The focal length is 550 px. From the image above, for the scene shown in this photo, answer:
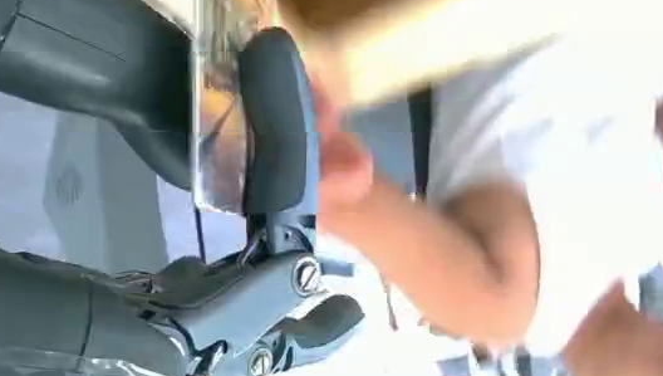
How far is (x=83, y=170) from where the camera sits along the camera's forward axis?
47.48 inches

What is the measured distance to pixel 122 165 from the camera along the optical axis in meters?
1.26

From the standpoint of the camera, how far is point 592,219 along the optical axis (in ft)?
2.33

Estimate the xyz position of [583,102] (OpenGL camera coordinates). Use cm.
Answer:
(30.6, 10.6, -71.3)

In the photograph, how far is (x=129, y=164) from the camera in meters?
1.28

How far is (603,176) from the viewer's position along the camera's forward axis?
718 millimetres

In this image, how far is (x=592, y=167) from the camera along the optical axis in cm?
71.2

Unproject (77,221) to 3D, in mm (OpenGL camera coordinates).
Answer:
(-585, -79, -1182)

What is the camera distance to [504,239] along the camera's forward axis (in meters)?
0.66

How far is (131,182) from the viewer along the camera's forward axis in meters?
1.27
